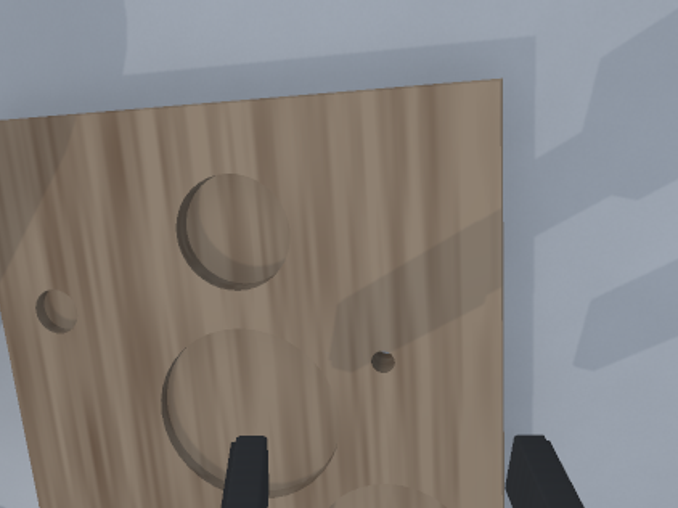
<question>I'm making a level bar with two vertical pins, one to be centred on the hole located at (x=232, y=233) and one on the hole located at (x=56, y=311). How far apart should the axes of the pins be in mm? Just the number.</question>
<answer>57</answer>
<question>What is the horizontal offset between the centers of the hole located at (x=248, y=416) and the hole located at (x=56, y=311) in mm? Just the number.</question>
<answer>60</answer>
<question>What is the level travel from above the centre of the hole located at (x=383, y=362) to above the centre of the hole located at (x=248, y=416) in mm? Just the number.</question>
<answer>40</answer>
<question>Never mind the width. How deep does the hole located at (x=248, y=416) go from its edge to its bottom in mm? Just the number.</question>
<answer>4</answer>
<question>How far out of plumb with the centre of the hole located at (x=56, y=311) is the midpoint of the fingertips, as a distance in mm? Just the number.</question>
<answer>96</answer>
